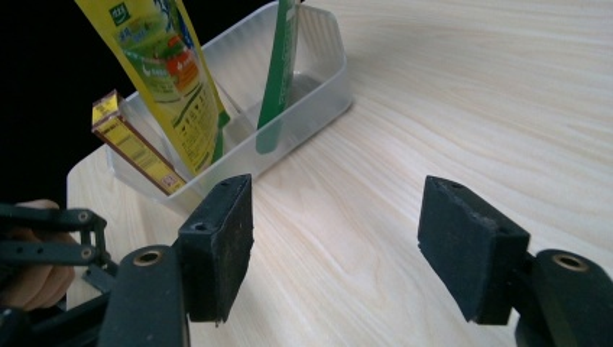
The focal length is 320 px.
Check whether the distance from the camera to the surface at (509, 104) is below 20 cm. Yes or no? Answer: no
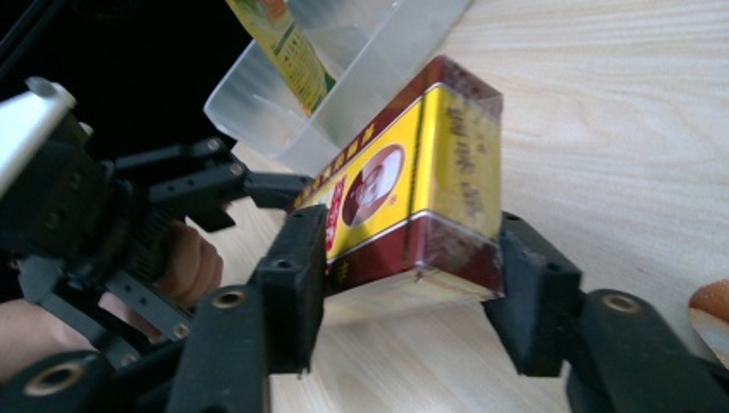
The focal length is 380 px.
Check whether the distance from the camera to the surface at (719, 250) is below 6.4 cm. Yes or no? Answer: no
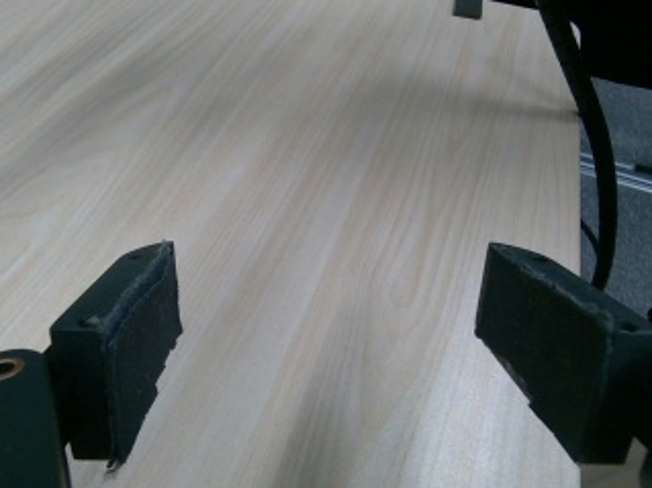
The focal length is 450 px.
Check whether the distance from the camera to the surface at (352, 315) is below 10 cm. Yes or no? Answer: no
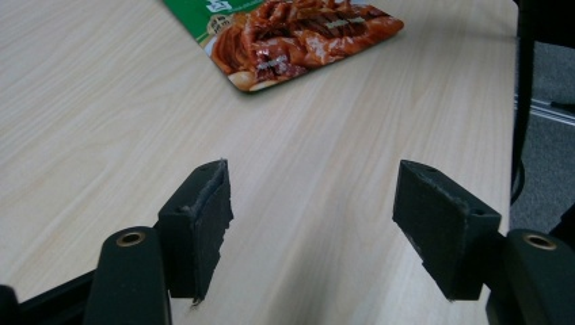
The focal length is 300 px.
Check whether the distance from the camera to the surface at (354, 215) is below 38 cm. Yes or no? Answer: yes
